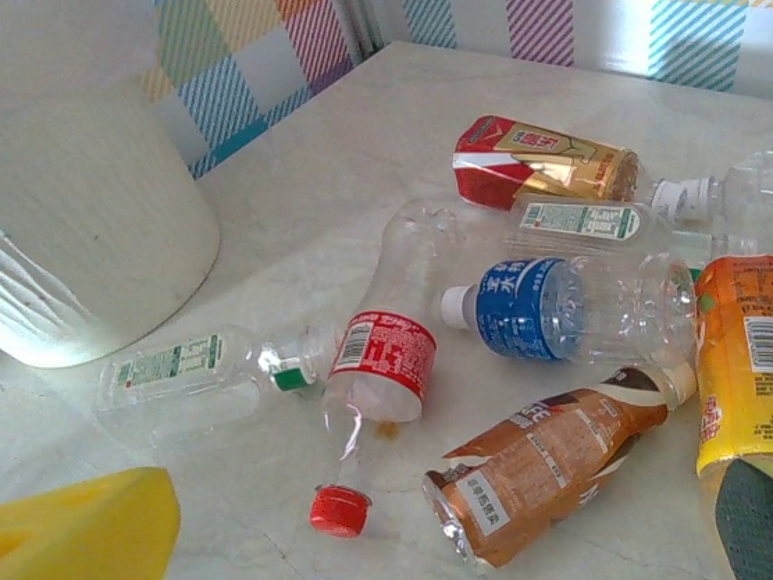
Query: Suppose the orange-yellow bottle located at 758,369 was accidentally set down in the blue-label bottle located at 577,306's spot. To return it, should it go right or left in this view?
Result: Right
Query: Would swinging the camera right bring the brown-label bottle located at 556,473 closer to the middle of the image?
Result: Yes
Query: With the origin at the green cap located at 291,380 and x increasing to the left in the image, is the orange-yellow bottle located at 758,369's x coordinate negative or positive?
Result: Negative
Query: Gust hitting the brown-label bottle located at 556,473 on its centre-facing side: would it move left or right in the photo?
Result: Right
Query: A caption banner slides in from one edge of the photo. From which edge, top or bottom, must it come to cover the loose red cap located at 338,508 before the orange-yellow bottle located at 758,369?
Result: Bottom
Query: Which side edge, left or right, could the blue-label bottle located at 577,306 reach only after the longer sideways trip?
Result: Left
